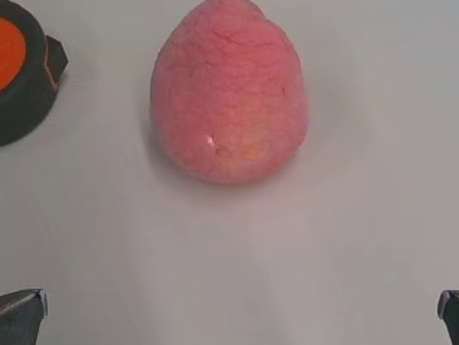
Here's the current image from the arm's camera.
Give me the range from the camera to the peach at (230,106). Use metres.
It's about 0.197 metres away.
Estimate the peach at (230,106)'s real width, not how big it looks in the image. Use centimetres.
That'd be about 5.9 centimetres.
